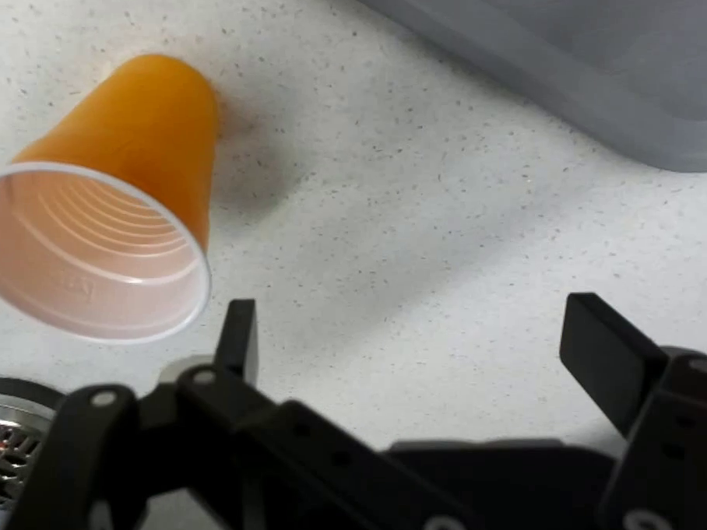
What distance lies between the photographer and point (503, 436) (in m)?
0.505

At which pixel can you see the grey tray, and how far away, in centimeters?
(501, 46), 25.1 centimeters

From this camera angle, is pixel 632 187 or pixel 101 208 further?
pixel 632 187

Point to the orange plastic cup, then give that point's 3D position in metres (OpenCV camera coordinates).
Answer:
(92, 207), at (-0.122, -0.027, 0.254)

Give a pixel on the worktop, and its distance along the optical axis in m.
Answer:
[392, 215], 0.336 m

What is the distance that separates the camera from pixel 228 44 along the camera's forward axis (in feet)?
0.862

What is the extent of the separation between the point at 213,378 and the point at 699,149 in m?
0.275

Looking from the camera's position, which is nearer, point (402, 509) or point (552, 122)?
point (402, 509)

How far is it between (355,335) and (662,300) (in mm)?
200

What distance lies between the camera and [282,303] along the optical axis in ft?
1.280

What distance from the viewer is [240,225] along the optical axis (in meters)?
0.340

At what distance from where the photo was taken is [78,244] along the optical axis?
0.805 ft

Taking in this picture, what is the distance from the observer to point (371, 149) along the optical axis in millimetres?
304

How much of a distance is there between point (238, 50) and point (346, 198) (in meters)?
0.103

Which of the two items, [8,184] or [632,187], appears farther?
[632,187]

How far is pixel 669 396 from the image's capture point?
0.336 ft

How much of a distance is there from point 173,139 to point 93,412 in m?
0.140

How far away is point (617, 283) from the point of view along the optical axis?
0.374m

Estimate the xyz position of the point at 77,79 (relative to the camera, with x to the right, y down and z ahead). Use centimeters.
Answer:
(-13.9, -9.3, 27.3)

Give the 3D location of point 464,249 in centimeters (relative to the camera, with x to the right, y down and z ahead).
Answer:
(6.7, -1.0, 35.4)
